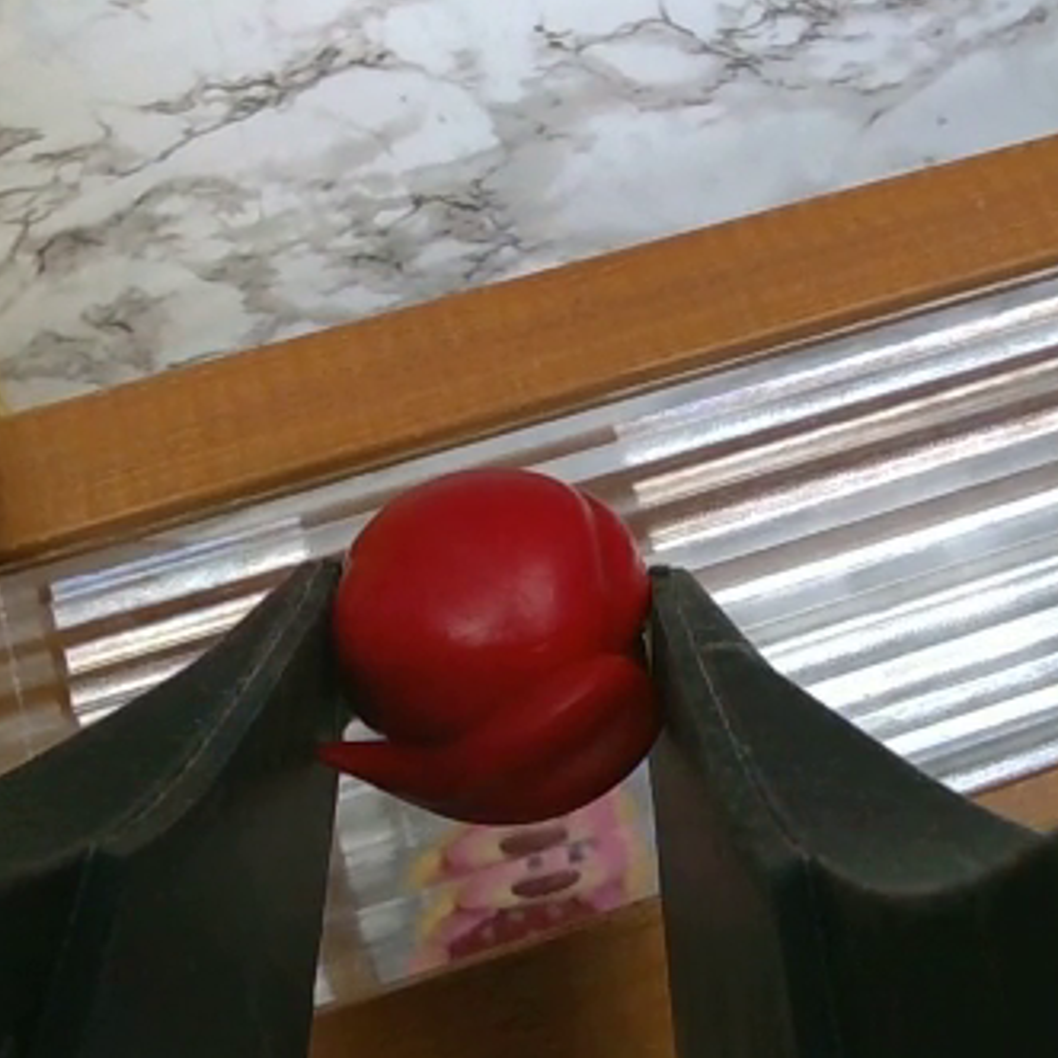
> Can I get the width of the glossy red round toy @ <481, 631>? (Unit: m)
About 0.030m.
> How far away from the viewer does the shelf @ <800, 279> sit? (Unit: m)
About 0.179m.
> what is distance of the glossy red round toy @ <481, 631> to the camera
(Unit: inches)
About 4.7in.
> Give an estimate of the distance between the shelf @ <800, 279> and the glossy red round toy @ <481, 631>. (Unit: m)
About 0.084m.
